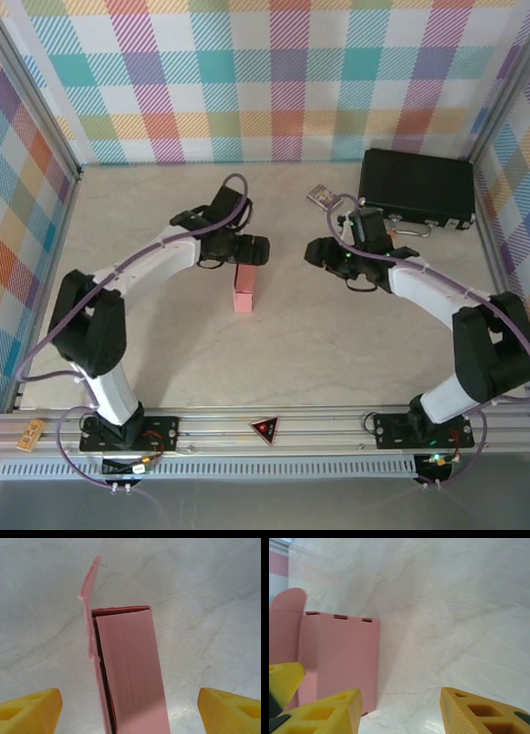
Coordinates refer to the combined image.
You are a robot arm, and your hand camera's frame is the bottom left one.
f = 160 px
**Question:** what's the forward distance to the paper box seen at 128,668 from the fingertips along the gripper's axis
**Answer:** About 1.5 centimetres along the axis.

